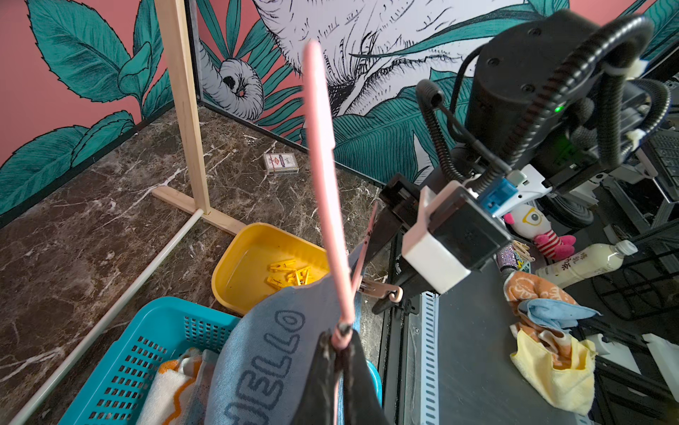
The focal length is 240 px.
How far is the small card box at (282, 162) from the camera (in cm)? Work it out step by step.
Real span ≈ 8.8 cm
Edges: (264, 163), (297, 162)
Apparent span = √((297 - 264)² + (163 - 162)²) = 33 px
Distance from the camera = focal length · real span / apparent span = 240 · 8.8 / 33 = 64.0 cm
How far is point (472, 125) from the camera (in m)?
0.162
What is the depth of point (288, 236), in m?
0.481
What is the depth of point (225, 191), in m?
0.572
